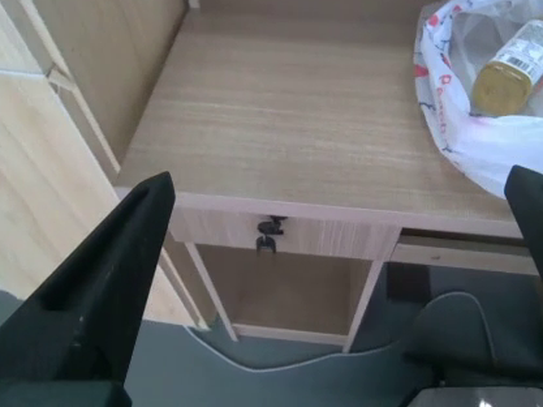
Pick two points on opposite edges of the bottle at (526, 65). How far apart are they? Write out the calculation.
Actual size ≈ 5.6 cm
Opposite edges: (504, 47), (541, 78)
Size in pixels = √((541 − 504)² + (78 − 47)²) = 48 px
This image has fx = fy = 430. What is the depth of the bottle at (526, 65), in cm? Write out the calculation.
Distance = focal length × actual size ÷ size in pixels = 430 × 5.6 ÷ 48 = 50.2 cm
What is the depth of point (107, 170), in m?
0.523
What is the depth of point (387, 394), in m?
1.015
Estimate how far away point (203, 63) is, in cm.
57.5
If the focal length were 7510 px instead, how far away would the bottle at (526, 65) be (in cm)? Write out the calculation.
Distance = focal length × actual size ÷ size in pixels = 7510 × 5.6 ÷ 48 = 876.2 cm
